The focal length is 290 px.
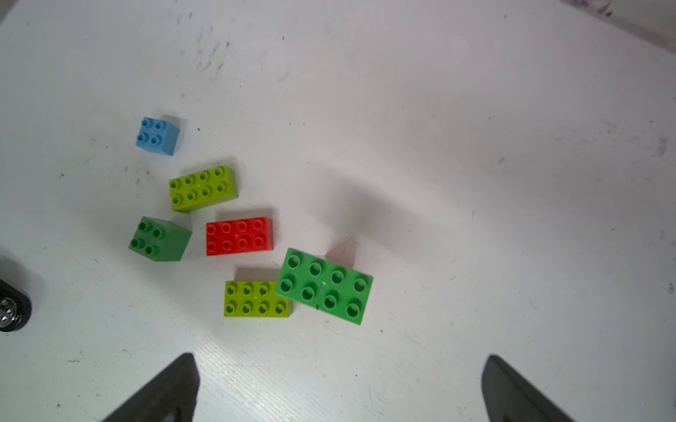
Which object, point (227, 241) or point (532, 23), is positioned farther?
point (532, 23)

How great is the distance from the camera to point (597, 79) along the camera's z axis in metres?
0.311

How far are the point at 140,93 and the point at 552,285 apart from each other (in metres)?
0.492

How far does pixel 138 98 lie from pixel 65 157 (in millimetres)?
107

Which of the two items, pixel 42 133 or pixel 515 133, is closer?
pixel 515 133

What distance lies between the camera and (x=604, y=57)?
0.315 m

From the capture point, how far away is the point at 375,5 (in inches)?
13.38

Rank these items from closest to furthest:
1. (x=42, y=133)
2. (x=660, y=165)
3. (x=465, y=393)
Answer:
1. (x=465, y=393)
2. (x=660, y=165)
3. (x=42, y=133)

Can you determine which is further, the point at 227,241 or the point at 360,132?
the point at 360,132

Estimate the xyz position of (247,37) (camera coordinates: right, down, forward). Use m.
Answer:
(-0.109, -0.195, 0.343)

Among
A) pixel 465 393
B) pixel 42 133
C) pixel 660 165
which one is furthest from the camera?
pixel 42 133

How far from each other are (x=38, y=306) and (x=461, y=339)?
0.448 m

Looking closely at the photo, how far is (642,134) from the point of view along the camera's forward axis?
30.0cm

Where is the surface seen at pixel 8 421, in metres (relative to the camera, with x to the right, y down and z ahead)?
(-0.342, 0.203, 0.294)

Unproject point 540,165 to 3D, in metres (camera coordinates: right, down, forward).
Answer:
(0.209, -0.044, 0.301)

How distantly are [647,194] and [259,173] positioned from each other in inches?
15.63

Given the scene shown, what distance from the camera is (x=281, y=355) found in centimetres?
28.9

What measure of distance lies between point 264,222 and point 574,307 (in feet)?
1.017

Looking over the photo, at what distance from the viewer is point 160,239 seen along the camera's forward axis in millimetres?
275

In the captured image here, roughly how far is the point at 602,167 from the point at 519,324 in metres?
0.173

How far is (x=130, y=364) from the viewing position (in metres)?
0.295

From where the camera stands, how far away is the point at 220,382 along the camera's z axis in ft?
0.946

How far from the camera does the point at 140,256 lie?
0.312 m
